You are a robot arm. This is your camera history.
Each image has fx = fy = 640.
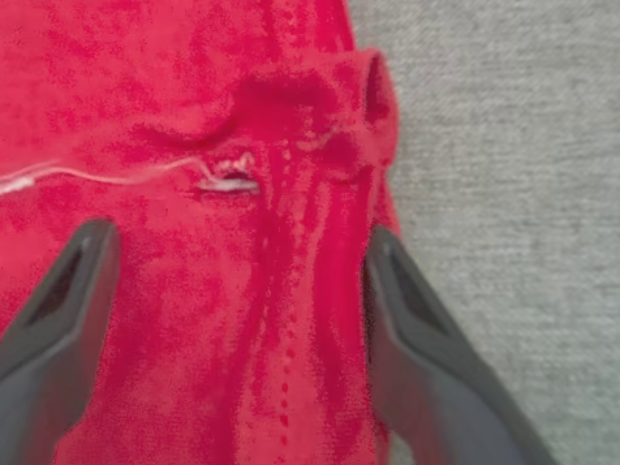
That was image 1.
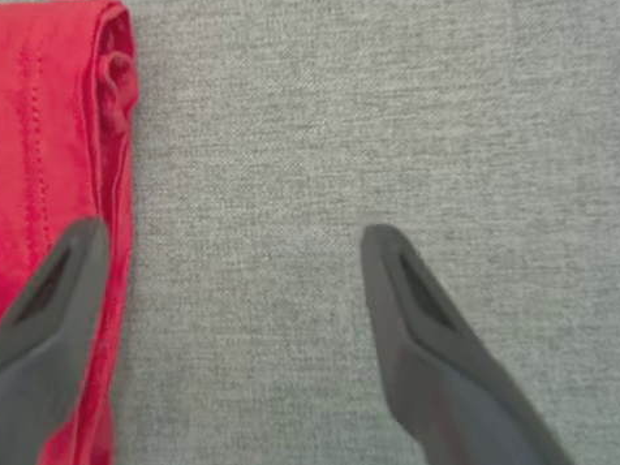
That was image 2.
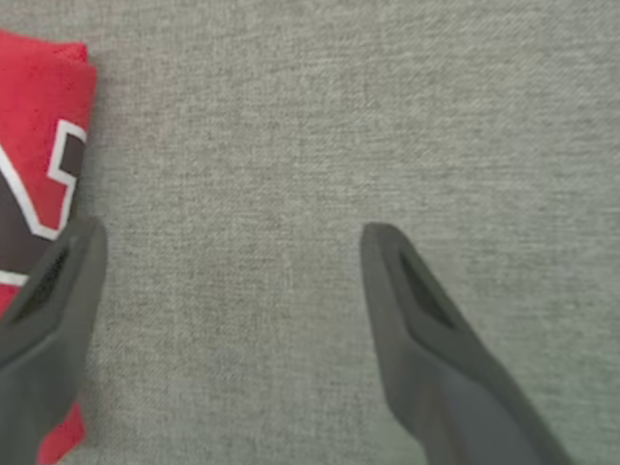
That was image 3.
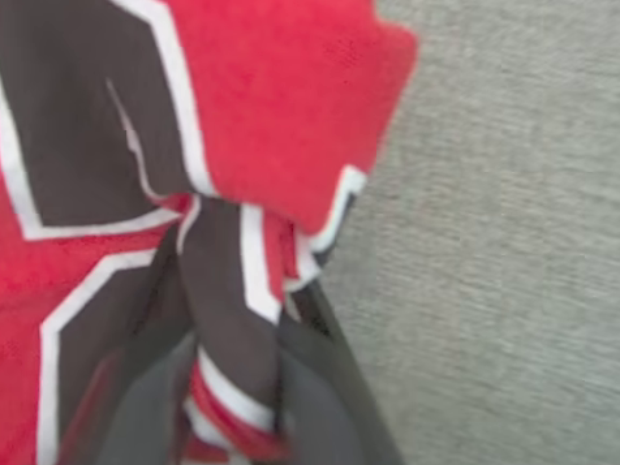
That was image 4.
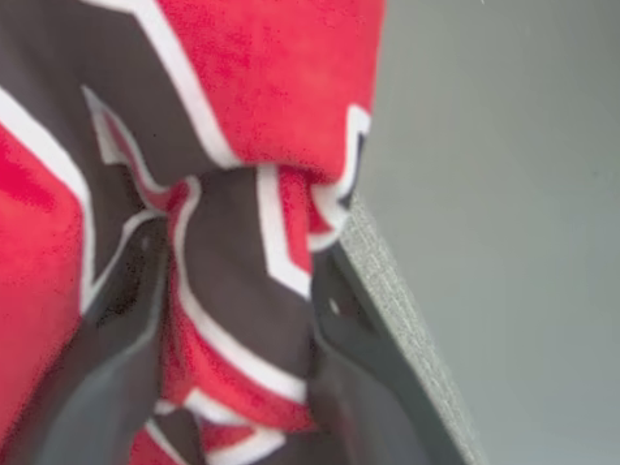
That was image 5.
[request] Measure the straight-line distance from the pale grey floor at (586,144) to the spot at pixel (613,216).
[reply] 0.086 m.
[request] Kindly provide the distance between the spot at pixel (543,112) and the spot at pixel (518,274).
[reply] 0.202 m.
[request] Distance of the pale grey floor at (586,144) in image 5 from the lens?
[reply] 0.784 m.
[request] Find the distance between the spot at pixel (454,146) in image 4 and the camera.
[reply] 0.143 m.
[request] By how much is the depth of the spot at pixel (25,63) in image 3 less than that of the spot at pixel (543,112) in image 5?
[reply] 0.626 m.
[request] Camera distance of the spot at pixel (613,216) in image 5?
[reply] 0.778 m.
